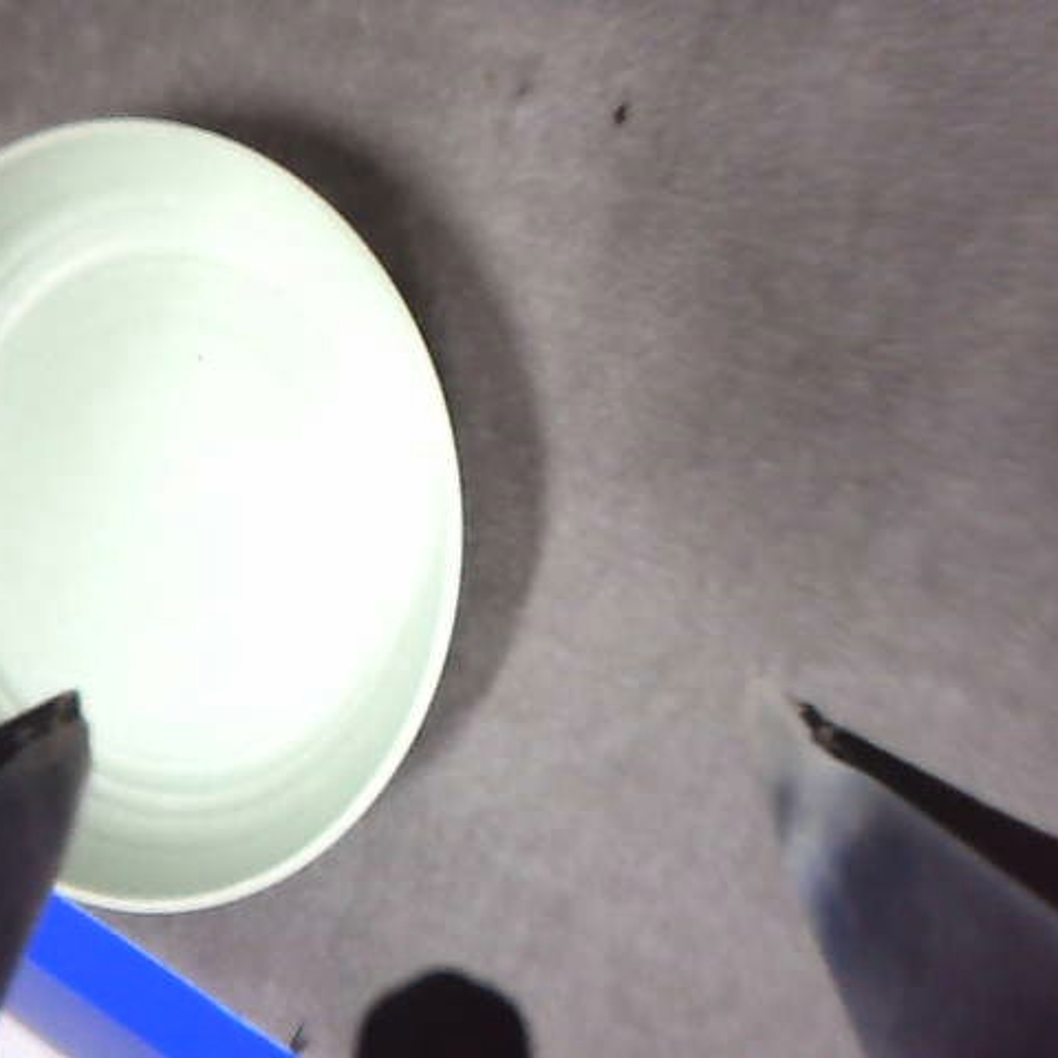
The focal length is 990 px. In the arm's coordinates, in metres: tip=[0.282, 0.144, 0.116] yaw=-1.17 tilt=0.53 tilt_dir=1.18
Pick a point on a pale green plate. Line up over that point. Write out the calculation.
Pale green plate: at (137, 463)
Where the gripper would land: (597, 638)
Offset right in the picture ≈ -0.126 m
Offset up in the picture ≈ 0.041 m
Picture right, in the arm's axes = (cos(yaw), sin(yaw)) = (cos(-1.17), sin(-1.17)) = (0.390, -0.921)
Picture up, in the arm's axes = (-sin(yaw), cos(yaw)) = (0.921, 0.390)
Move = offset right × picture right + offset up × picture up = -0.126 × (0.390, -0.921) + 0.041 × (0.921, 0.390) = (-0.011, 0.132) m
New position = tip + move = (0.282, 0.144) + (-0.011, 0.132) = (0.271, 0.276) m
Distance to move = √((-0.011)² + 0.132²) = 0.132 m
Already lined up (within 0.02 m)? 0.132 ≥ 0.02, so no
